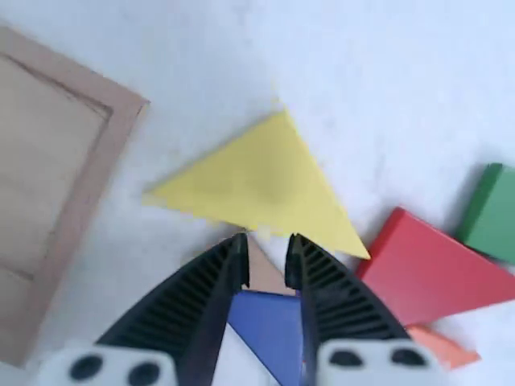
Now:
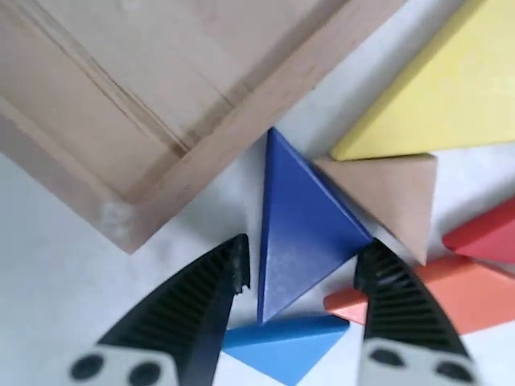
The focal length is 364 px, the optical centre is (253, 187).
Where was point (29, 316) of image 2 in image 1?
out of view
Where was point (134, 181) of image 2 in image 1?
hidden
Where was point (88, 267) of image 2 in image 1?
out of view
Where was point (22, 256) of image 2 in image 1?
out of view
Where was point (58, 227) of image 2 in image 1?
out of view
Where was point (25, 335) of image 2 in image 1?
out of view
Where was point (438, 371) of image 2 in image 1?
on the gripper
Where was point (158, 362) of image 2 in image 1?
on the gripper
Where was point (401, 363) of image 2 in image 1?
on the gripper
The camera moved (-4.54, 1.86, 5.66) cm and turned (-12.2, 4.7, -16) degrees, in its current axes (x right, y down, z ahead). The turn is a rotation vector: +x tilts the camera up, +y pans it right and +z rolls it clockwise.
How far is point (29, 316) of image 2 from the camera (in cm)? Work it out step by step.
Same point in image 1: out of view, so can't triangulate
Depth by eye ≈ 13.9 cm
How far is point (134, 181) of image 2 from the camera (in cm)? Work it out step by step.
Same point in image 1: hidden, so can't triangulate
Depth by eye ≈ 11.8 cm
